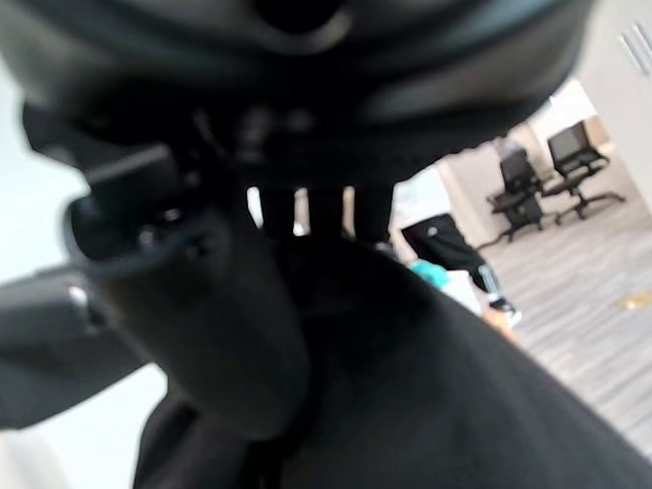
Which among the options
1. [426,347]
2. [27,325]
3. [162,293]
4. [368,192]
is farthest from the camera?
[27,325]

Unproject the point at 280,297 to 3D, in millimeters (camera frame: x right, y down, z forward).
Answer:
(-11, 13, 72)

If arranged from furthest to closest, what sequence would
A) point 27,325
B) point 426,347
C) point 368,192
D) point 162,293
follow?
point 27,325, point 368,192, point 426,347, point 162,293

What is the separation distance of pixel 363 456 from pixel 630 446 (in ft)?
0.193

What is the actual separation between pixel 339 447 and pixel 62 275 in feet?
0.639

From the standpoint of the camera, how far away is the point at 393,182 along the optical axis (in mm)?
79

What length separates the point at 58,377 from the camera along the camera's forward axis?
17.3 cm

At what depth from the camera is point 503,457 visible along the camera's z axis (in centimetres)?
6.0

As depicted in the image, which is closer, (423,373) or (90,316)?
(423,373)

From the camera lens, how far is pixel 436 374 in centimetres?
7.5

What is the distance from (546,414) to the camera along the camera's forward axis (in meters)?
0.067

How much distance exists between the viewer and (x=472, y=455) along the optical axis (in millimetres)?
61

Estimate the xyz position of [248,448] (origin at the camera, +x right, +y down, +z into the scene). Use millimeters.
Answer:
(-20, 52, 76)

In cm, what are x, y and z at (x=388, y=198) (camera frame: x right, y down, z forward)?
(2.2, -1.6, 11.0)

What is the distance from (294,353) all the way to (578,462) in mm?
62

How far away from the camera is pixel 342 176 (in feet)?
0.242

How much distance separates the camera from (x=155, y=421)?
93 mm

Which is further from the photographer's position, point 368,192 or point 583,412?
point 368,192

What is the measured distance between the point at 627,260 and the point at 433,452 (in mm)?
2410

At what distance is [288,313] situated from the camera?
7.4 cm

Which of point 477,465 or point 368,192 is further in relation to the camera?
point 368,192

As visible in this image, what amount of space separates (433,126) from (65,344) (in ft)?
0.695

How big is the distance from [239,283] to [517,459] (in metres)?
0.065
